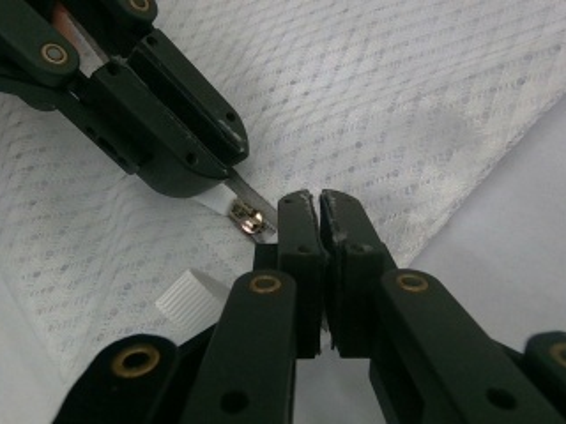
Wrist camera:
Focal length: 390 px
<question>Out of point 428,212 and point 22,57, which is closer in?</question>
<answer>point 22,57</answer>
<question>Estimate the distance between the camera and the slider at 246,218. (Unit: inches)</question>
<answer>4.7</answer>
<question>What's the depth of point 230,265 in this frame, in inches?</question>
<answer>4.6</answer>
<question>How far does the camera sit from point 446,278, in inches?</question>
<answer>4.0</answer>
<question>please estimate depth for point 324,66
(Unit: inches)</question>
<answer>5.3</answer>
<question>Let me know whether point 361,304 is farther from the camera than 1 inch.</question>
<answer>Yes.</answer>
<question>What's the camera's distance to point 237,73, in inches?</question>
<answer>5.6</answer>
